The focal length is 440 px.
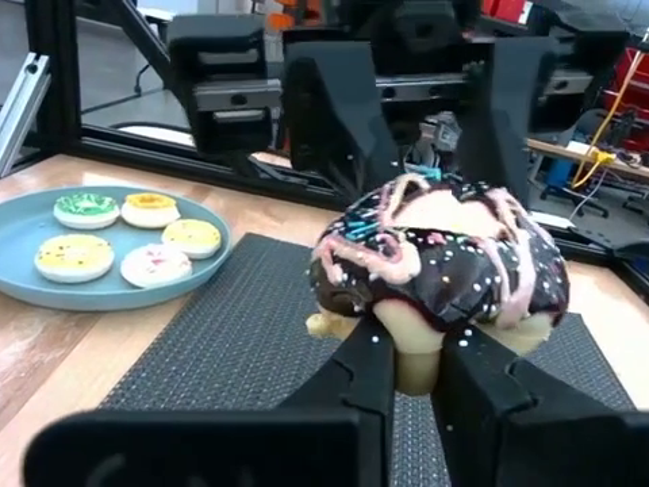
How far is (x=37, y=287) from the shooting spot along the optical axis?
0.963ft

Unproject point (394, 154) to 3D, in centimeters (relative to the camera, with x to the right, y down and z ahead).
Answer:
(2.3, -2.9, 14.4)

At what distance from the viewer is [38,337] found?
0.283 metres

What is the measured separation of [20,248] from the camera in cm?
35.2

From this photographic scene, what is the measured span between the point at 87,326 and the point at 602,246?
0.602 meters

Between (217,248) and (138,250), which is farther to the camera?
(217,248)

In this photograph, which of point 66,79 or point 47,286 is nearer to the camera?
point 47,286

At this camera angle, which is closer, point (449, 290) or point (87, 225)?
point (449, 290)

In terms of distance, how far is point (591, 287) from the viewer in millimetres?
494

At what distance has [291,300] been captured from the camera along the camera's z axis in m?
0.365

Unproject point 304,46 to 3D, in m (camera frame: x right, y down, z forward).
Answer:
(-0.006, -0.067, 0.150)

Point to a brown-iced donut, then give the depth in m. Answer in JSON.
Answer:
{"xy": [436, 282], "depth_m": 0.090}

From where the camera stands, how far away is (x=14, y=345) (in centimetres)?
27.4

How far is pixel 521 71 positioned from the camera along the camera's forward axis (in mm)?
157

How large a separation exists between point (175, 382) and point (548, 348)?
11.88 inches

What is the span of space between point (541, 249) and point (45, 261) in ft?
1.096

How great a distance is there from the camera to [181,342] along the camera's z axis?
0.981 ft

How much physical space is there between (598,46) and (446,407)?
175 millimetres
